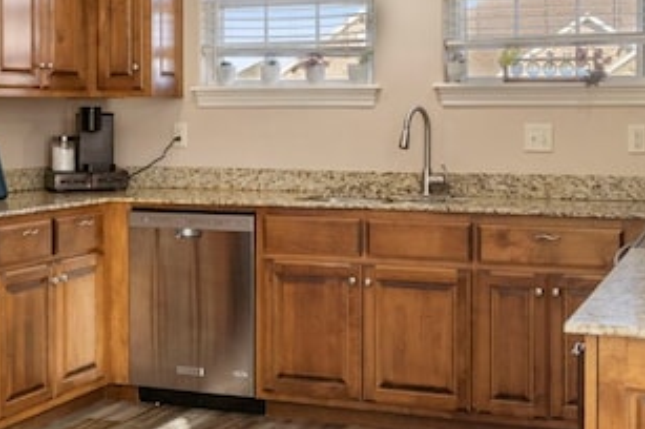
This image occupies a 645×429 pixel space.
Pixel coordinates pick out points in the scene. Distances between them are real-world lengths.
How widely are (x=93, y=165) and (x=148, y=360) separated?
1042mm

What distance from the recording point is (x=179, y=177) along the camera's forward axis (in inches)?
202

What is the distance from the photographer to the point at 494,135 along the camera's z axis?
458 cm

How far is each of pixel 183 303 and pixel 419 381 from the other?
40.3 inches

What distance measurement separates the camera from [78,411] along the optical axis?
455 centimetres

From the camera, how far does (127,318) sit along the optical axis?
4.61 metres

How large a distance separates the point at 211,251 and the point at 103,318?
579 millimetres

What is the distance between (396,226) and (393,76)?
2.74ft

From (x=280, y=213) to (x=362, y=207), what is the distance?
0.35 metres

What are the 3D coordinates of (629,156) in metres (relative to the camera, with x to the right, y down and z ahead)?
(1.25, -0.24, 4.39)

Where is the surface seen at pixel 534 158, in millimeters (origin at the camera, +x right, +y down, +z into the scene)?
(890, -235, 4531)

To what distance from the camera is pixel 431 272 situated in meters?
4.16

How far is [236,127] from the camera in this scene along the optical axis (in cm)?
503

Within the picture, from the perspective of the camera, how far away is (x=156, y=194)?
4735 mm

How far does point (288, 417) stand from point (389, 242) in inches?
33.8

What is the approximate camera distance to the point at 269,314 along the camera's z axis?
14.5ft

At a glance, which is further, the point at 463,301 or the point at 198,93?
the point at 198,93

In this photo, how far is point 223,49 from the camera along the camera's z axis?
16.5ft

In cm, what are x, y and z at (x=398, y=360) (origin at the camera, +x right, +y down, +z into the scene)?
(29, 56, 424)

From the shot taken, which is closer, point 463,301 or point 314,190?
point 463,301
